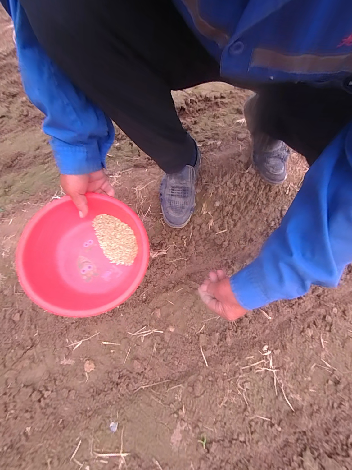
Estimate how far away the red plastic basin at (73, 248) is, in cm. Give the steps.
Edge pixels: (15, 255), (149, 255)
Actual size ≈ 29.5 cm
Size in the image = 149 − 15 = 134 px
Focal length ≈ 190 px
Depth = focal length × actual size / size in the image = 190 × 29.5 / 134 = 41.8 cm
